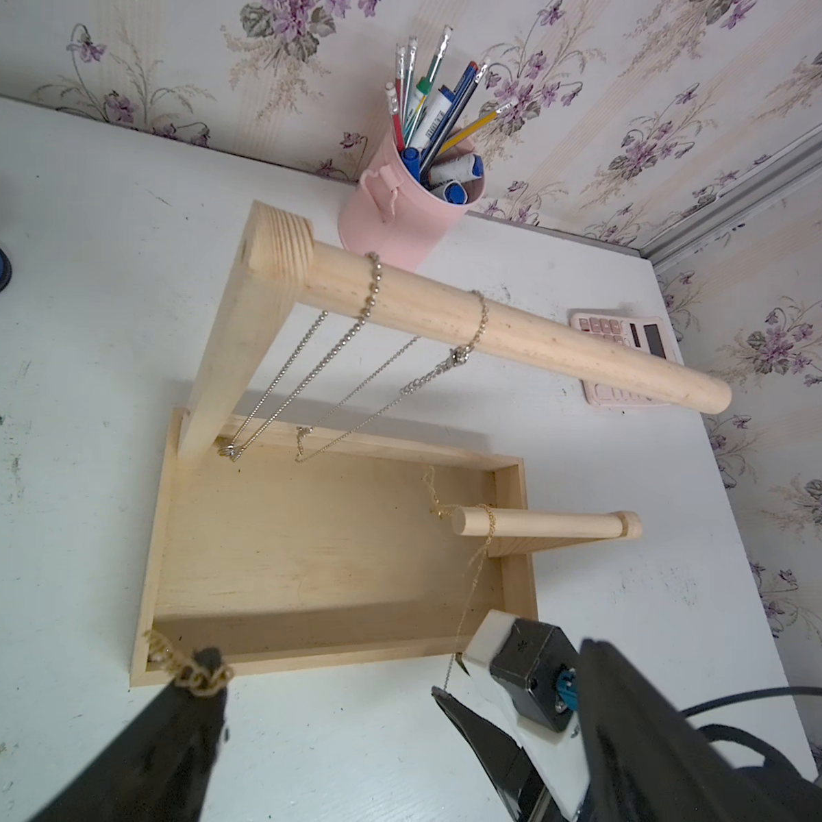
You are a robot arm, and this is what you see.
left-right and up-down from the gripper axis to the tall post seen at column 230, row 357 (centimeters; use signs: + is right and up): -6.2, 3.0
the jewelry display stand seen at column 316, row 549 fingertip range (centimeters): 26.9
fingertips to the tall post seen at column 230, row 357 along approach axis (centimeters): 8.8
